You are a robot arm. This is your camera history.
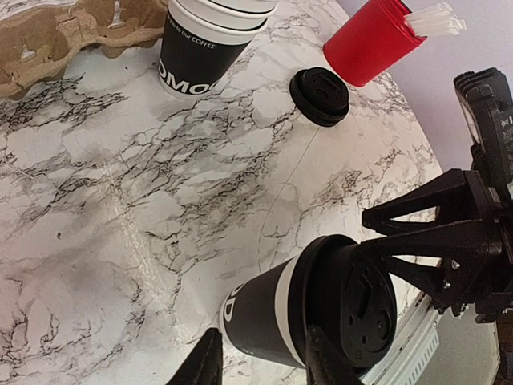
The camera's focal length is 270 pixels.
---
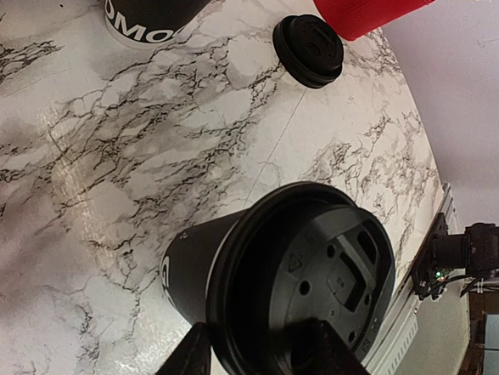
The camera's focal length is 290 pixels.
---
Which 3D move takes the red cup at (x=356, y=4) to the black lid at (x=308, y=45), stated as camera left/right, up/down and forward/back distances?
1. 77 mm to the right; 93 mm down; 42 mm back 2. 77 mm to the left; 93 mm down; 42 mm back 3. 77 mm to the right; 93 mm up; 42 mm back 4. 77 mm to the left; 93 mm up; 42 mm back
2. 77 mm to the left; 93 mm down; 42 mm back
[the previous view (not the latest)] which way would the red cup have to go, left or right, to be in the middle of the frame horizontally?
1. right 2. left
2. left
